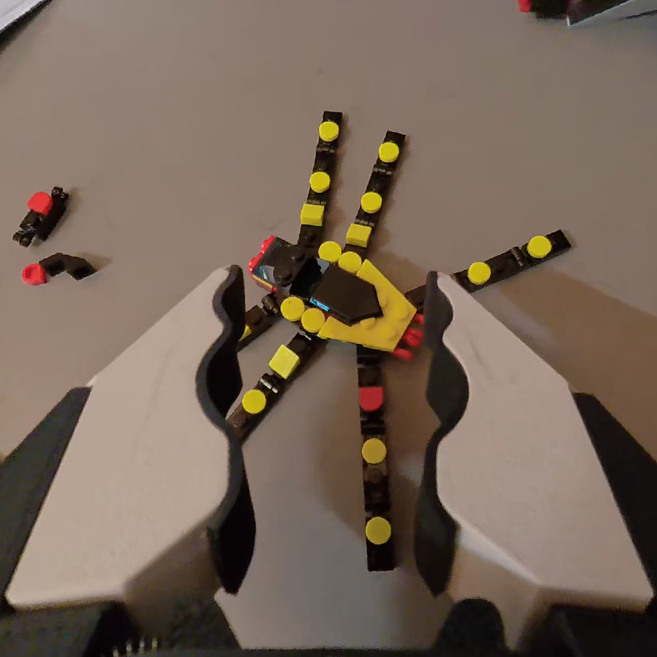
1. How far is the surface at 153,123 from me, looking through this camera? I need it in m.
It's about 0.231 m away.
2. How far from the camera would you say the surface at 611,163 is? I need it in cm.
Around 21.4 cm.
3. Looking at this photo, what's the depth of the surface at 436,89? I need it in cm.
23.0 cm.
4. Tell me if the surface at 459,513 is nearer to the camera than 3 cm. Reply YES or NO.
NO
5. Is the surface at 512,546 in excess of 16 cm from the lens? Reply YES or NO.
NO
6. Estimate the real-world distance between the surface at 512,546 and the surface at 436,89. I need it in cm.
It comes to 21.1 cm.
